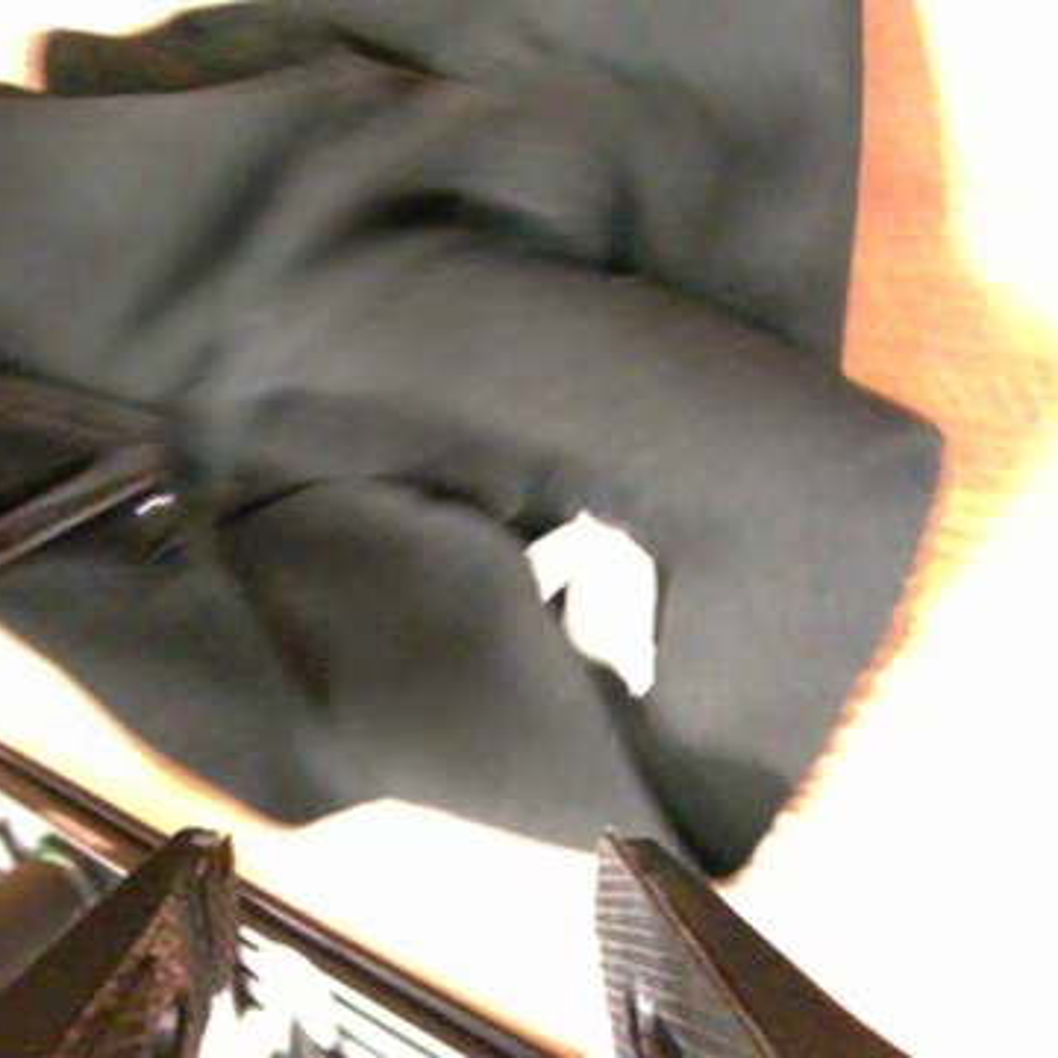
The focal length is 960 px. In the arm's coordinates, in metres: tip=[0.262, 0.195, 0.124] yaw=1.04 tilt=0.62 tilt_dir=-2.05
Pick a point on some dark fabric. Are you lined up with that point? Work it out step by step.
Dark fabric: pixel (433, 236)
Where the gripper would land if lowered vertically: (771, 494)
Gap right in the image ≈ -0.076 m
Gap up in the image ≈ 0.039 m
Image right, in the arm's axes = (cos(yaw), sin(yaw)) = (cos(1.04), sin(1.04)) = (0.506, 0.862)
Image up, in the arm's axes = (-sin(yaw), cos(yaw)) = (-0.862, 0.506)
Move = gap right × image right + gap up × image up = -0.076 × (0.506, 0.862) + 0.039 × (-0.862, 0.506) = (-0.072, -0.046) m
Target = tip + move = (0.262, 0.195) + (-0.072, -0.046) = (0.190, 0.149) m
Distance to move = √((-0.072)² + (-0.046)²) = 0.085 m
Lined up (within 0.02 m)? 0.085 ≥ 0.02, so no
